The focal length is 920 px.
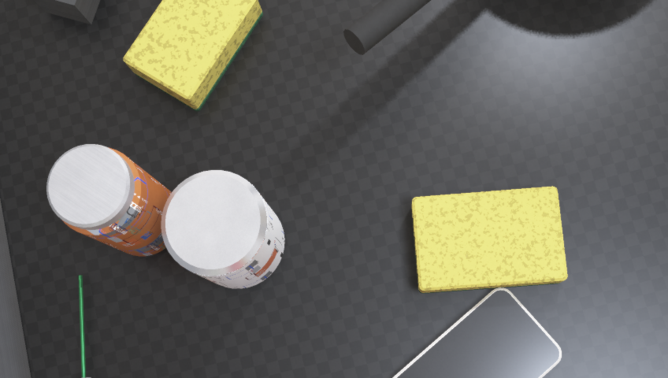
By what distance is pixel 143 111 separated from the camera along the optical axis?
0.764 m

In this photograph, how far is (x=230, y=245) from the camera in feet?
2.053

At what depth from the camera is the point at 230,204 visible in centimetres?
63.1

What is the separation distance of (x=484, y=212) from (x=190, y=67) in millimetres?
257

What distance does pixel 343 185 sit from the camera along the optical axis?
29.17 inches

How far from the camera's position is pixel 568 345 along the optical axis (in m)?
0.705

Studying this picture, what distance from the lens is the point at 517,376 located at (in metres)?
0.695

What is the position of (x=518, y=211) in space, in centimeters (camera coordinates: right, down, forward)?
(14.0, 1.7, 69.8)

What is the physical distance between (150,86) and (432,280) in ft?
0.938

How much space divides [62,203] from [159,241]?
0.117 m

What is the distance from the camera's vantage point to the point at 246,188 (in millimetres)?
633

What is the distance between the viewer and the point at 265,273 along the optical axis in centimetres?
70.6

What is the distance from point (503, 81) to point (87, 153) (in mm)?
339

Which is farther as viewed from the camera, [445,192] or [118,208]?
[445,192]

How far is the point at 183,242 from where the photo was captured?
2.061ft

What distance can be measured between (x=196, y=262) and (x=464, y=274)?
0.667 feet

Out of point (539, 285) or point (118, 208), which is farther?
point (539, 285)

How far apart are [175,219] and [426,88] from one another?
24.3 centimetres

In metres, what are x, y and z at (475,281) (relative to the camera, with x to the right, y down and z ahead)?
(0.106, 0.070, 0.690)

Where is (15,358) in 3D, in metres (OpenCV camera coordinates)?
(-0.287, 0.153, 0.829)
